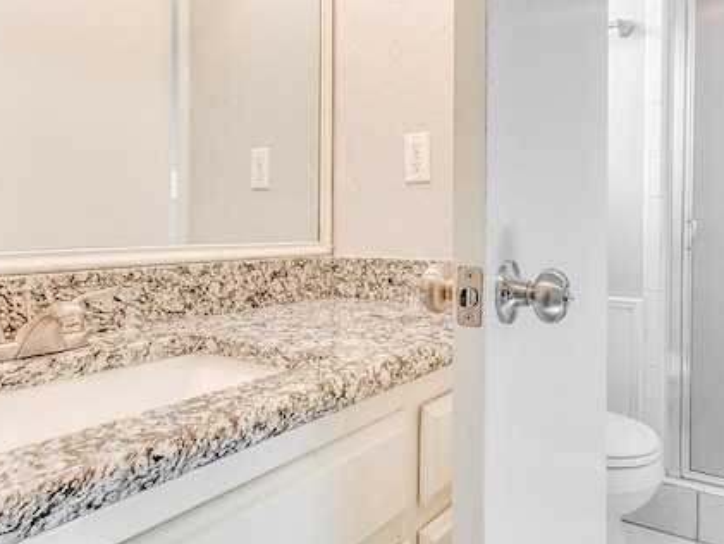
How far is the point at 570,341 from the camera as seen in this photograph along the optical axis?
0.80 m

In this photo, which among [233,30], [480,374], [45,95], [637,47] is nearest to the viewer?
[480,374]

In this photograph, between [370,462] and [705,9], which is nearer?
[370,462]

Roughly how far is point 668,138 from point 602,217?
106cm

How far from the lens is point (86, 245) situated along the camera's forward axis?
104 centimetres

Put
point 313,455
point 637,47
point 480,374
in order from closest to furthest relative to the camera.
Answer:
1. point 480,374
2. point 313,455
3. point 637,47

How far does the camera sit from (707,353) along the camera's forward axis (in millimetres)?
1973

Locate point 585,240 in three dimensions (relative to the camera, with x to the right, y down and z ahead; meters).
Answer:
(0.34, -0.05, 0.84)

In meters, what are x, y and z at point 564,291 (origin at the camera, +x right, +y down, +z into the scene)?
(0.23, 0.02, 0.63)

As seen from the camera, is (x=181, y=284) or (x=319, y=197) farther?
(x=319, y=197)

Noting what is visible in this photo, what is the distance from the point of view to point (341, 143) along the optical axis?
1.46 metres

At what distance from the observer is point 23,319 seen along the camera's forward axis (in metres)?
0.93

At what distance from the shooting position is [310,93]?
144cm

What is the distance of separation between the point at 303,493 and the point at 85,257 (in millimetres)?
609

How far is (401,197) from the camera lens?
1357mm

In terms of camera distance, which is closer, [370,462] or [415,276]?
[370,462]

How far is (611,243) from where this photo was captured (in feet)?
5.95

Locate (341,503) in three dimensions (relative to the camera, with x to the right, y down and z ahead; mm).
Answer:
(-21, 264, 698)

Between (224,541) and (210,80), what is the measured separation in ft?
3.19

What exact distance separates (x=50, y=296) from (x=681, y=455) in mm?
1880

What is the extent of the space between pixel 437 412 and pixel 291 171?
76cm

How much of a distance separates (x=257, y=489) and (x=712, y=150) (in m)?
1.95

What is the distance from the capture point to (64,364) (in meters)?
0.84
